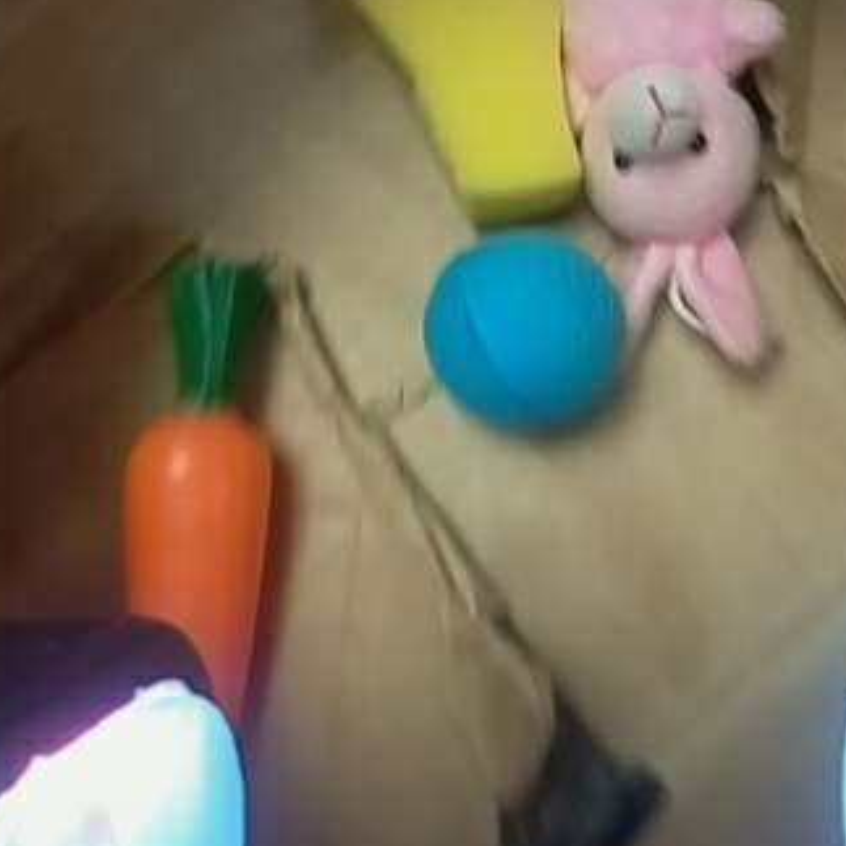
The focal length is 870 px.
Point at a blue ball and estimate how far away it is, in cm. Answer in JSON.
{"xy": [530, 333], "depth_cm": 16.4}
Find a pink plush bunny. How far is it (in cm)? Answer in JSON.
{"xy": [666, 124], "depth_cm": 16.3}
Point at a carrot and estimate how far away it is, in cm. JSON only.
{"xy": [200, 519], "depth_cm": 17.3}
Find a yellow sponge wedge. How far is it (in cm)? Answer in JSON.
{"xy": [475, 77], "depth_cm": 17.9}
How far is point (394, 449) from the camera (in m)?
0.197
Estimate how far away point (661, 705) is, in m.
0.188
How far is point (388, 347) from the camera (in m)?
0.201
